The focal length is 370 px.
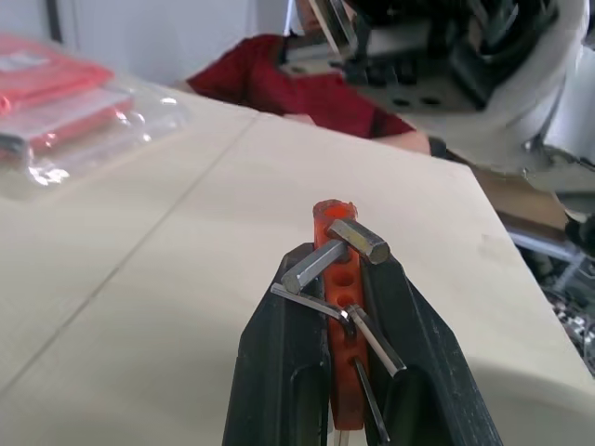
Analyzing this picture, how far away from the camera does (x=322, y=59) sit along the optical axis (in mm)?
113

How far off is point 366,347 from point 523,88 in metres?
0.09

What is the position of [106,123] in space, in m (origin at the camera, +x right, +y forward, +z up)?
(-0.213, 0.403, 0.115)

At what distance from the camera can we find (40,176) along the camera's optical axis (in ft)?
1.06

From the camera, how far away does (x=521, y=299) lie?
355 mm

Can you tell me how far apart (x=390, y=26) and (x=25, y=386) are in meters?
0.24

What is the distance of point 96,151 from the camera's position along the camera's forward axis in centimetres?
37.1

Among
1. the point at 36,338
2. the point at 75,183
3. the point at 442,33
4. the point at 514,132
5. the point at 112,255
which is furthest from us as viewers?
the point at 75,183

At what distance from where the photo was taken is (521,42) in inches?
3.96

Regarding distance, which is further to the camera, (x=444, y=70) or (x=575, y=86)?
(x=575, y=86)

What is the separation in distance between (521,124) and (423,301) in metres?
0.10

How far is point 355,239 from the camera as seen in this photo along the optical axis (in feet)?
0.25

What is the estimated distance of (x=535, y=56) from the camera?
0.340 ft

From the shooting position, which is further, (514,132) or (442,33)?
(514,132)

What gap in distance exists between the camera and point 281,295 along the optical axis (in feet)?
0.23

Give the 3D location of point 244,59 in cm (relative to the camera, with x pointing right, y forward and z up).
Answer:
(-13.5, 91.0, 41.8)

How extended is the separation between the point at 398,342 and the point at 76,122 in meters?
0.41

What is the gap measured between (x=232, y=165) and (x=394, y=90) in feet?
1.19

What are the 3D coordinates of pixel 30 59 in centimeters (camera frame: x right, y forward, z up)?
(-29.7, 39.9, 18.5)

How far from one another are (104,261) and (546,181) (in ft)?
0.95

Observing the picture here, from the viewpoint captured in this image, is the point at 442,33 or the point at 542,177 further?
the point at 542,177

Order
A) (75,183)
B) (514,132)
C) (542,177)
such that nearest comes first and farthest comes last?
(514,132) < (542,177) < (75,183)

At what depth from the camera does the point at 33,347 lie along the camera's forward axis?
8.31 inches
